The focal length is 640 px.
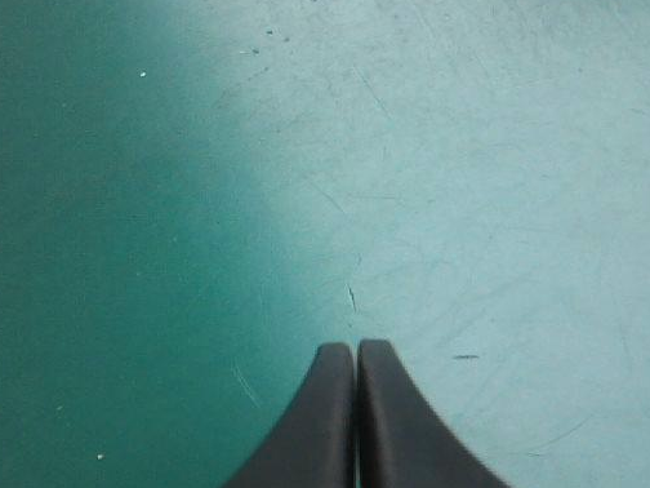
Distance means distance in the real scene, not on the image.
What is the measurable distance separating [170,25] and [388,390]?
0.872 feet

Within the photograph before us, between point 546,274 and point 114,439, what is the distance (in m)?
0.174

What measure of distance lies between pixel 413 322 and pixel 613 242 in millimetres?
85

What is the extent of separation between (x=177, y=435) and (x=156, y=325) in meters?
0.043

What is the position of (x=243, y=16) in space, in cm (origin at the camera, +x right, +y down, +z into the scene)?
(-4.0, -11.1, 31.0)

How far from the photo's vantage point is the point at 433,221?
0.259 metres

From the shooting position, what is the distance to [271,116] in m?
0.287

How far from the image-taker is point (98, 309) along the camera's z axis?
0.858 ft

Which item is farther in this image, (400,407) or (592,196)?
(592,196)

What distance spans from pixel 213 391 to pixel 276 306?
0.129 feet

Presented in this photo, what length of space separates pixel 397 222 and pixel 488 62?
89mm

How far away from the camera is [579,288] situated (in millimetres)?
242

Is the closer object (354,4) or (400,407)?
(400,407)

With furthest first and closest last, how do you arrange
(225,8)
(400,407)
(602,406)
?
(225,8)
(602,406)
(400,407)

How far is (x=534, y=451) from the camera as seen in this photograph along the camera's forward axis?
22.3cm

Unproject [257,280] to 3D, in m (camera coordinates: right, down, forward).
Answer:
(-0.027, 0.015, 0.259)

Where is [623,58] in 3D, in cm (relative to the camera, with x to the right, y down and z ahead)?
(13.2, -8.2, 27.7)

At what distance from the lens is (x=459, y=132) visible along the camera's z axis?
0.897ft

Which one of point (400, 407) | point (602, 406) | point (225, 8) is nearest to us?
point (400, 407)

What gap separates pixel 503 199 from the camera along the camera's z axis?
259 mm

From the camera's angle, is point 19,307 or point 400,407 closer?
point 400,407

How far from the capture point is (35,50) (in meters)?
0.313

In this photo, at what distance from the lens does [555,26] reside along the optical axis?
11.33 inches
